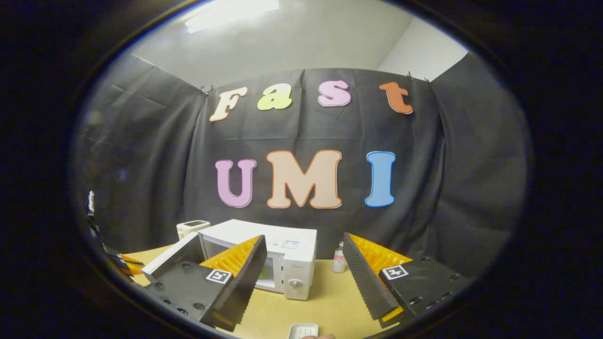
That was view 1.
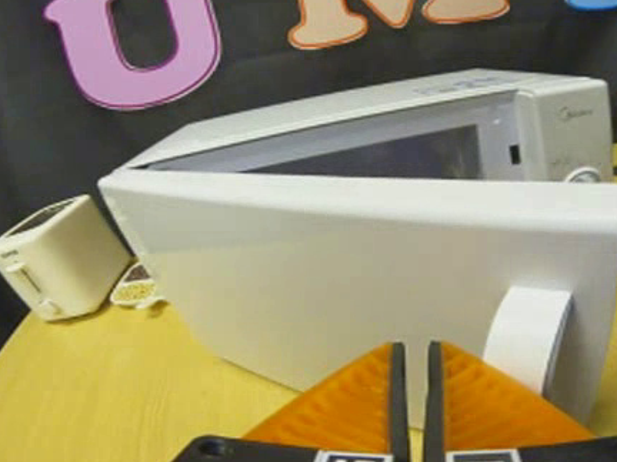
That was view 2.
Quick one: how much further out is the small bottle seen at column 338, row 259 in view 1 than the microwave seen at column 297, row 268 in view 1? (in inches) approximately 8.6 in
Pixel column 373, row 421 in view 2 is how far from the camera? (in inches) approximately 4.0 in
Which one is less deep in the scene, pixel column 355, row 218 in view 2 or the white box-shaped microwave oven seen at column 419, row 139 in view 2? pixel column 355, row 218 in view 2
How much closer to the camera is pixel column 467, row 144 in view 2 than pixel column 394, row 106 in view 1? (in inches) 12.4 in
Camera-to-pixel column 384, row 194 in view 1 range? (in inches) approximately 25.6 in
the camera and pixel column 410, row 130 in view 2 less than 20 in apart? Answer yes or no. yes
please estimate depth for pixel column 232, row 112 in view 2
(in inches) approximately 26.3 in
